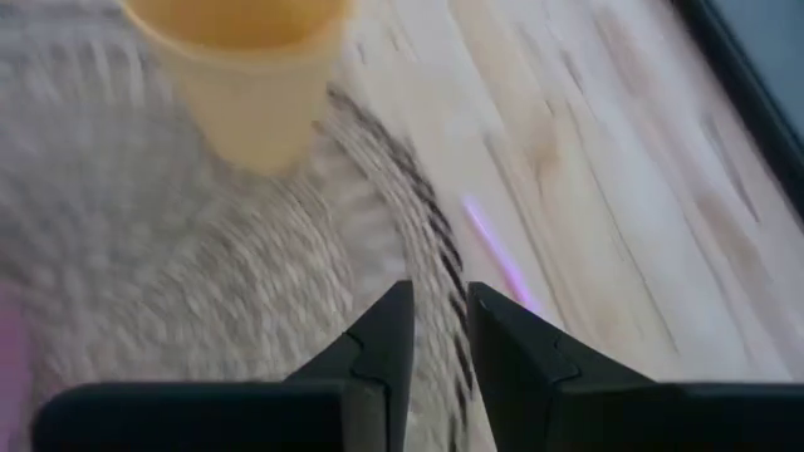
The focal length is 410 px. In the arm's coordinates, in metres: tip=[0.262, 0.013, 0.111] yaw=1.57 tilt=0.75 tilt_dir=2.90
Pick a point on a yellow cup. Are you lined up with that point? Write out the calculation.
Yellow cup: pixel (245, 75)
Where the gripper would land, going straight down: (376, 342)
Error right in the image ≈ -0.064 m
Error up in the image ≈ 0.078 m
Image right, in the arm's axes = (cos(yaw), sin(yaw)) = (cos(1.57), sin(1.57)) = (0.001, 1.000)
Image up, in the arm's axes = (-sin(yaw), cos(yaw)) = (-1.000, 0.001)
Move = error right * image right + error up * image up = -0.064 * (0.001, 1.000) + 0.078 * (-1.000, 0.001) = (-0.078, -0.064) m
Target = tip + move = (0.262, 0.013) + (-0.078, -0.064) = (0.184, -0.051) m
Length of the move = sqrt((-0.078)^2 + (-0.064)^2) = 0.101 m
Lined up (within 0.02 m)? 0.101 >= 0.02, so no
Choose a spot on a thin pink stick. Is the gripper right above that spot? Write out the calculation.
Thin pink stick: pixel (503, 256)
Where the gripper would land, going straight down: (376, 342)
Error right in the image ≈ 0.077 m
Error up in the image ≈ 0.054 m
Image right, in the arm's axes = (cos(yaw), sin(yaw)) = (cos(1.57), sin(1.57)) = (0.001, 1.000)
Image up, in the arm's axes = (-sin(yaw), cos(yaw)) = (-1.000, 0.001)
Move = error right * image right + error up * image up = 0.077 * (0.001, 1.000) + 0.054 * (-1.000, 0.001) = (-0.054, 0.077) m
Target = tip + move = (0.262, 0.013) + (-0.054, 0.077) = (0.208, 0.090) m
Length of the move = sqrt((-0.054)^2 + 0.077^2) = 0.094 m
Lined up (within 0.02 m)? 0.094 >= 0.02, so no
